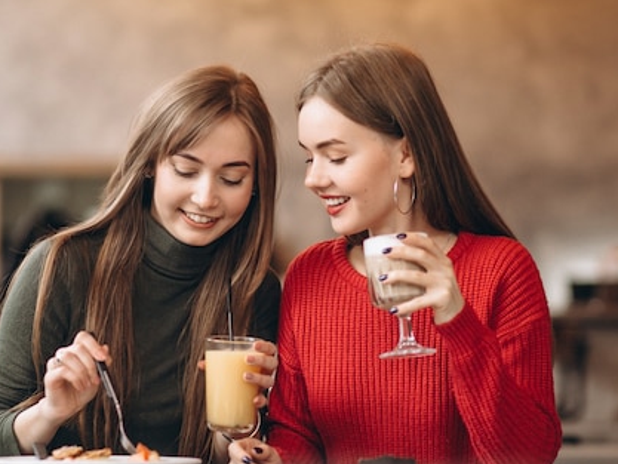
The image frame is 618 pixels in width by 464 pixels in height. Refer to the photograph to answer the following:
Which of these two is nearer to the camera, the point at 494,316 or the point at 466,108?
the point at 494,316

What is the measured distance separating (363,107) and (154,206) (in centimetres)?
49

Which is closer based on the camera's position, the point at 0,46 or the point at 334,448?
the point at 334,448

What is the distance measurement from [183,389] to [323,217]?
6.36 m

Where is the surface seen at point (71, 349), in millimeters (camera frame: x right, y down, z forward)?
(-361, 178, 2075)

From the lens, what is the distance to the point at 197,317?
8.36 feet

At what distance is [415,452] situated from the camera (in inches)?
93.9

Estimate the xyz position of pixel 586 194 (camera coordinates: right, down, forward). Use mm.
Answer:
(1813, -242, 8923)

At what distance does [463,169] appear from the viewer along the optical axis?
2.46 m

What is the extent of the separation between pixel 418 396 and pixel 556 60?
689cm

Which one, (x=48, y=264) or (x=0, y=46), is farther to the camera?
(x=0, y=46)

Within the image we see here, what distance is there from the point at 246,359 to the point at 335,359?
1.08 feet

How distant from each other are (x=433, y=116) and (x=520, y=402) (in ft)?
1.79

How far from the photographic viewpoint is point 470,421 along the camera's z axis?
2159 millimetres

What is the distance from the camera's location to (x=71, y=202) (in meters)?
9.15

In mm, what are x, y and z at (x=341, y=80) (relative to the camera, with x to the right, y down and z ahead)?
(57, -266, 2397)

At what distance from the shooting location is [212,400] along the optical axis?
219 centimetres

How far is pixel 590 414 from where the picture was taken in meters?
8.31

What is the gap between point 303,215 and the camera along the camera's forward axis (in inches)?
348

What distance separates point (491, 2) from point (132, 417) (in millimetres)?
6912

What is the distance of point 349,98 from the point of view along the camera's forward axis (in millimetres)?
2378
